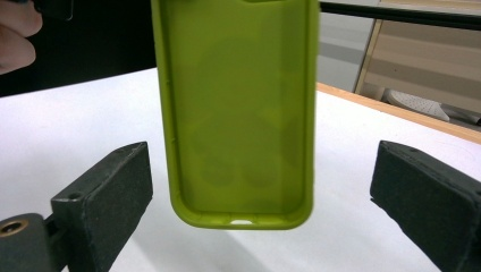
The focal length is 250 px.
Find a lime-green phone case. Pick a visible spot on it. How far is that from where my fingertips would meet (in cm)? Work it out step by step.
Where the fingertips would meet: pixel (259, 154), depth ≈ 11.2 cm
Lime-green phone case: pixel (236, 45), depth ≈ 12.1 cm
Forward = object depth - fingertip depth = 12.1 - 11.2 = 0.9 cm
Right of the fingertips ≈ -1.0 cm
Down from the fingertips ≈ -5.3 cm
Straight-line distance = √(forward² + right² + down²) = √(0.9² + (-1.0)² + (-5.3)²) = 5.5 cm
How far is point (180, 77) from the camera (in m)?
0.128
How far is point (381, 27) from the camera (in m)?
1.229
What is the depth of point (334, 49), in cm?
140.8
